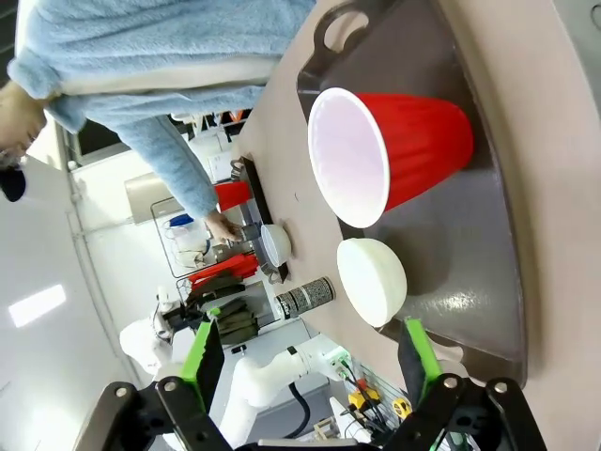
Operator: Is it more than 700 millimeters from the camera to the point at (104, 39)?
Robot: no
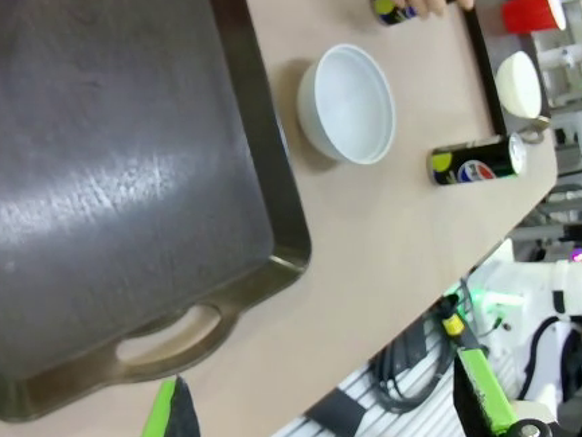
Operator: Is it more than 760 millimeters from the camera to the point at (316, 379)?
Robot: no
